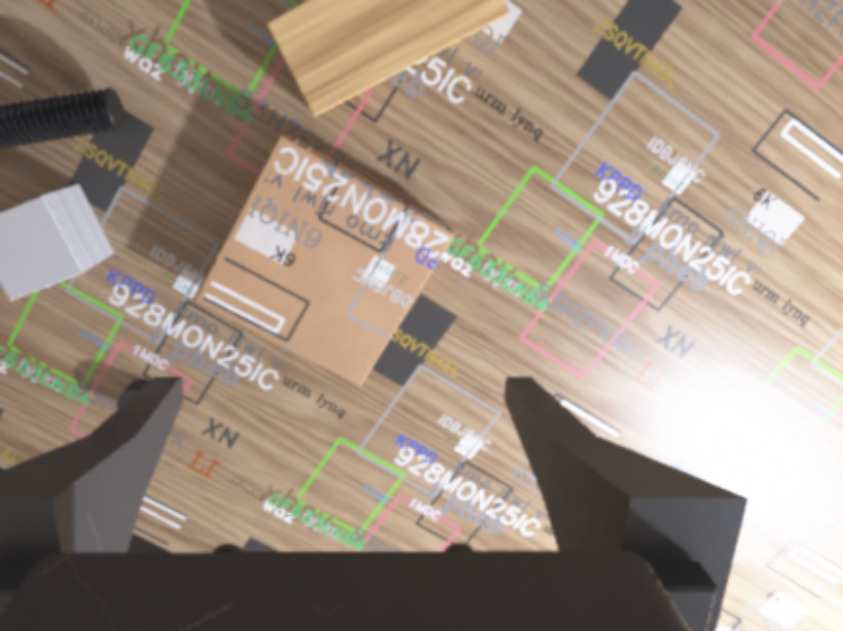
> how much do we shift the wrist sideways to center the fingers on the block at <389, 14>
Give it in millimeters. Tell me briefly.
Maybe 20 millimetres right.
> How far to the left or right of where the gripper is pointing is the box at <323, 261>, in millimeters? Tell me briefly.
Approximately 11 millimetres left.
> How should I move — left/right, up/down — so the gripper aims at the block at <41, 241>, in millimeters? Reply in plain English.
140 millimetres left and 9 millimetres up in the end effector's frame.
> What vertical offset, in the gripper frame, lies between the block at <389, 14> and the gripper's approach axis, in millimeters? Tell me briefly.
Approximately 108 millimetres up.
